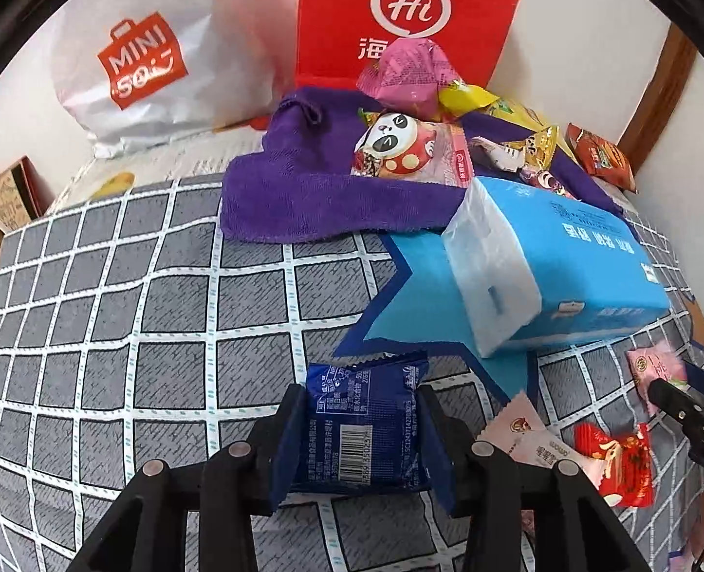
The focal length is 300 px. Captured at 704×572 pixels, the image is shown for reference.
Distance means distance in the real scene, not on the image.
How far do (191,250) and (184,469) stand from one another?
127 millimetres

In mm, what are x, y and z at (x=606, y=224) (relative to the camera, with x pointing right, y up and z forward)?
(164, 46, 140)

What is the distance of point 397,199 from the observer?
0.162m

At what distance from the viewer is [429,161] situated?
0.174m

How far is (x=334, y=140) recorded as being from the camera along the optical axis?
0.255 meters

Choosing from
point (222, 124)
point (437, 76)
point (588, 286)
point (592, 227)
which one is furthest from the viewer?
point (222, 124)

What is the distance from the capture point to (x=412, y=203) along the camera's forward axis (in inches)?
6.45

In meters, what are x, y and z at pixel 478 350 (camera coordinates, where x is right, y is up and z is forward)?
(0.065, -0.032, 0.141)

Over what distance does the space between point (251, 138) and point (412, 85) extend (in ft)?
0.557

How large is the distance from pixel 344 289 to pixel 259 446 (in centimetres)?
9.4

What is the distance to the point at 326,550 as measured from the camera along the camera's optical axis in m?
0.080

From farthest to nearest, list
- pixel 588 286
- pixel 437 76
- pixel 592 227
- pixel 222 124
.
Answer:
1. pixel 222 124
2. pixel 437 76
3. pixel 592 227
4. pixel 588 286

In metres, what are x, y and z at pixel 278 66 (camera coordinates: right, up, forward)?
(-0.087, 0.262, 0.277)

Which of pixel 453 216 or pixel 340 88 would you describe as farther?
pixel 340 88

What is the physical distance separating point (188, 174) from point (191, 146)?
0.201 feet

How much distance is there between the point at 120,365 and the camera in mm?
113

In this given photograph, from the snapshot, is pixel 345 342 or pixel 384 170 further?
pixel 384 170

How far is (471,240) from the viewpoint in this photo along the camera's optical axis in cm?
15.1

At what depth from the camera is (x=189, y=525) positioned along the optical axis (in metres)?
0.077

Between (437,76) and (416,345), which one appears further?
(437,76)

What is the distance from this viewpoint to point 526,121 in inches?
12.78

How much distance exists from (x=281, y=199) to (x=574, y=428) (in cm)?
20.7

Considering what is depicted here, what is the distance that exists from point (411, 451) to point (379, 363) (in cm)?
3.6
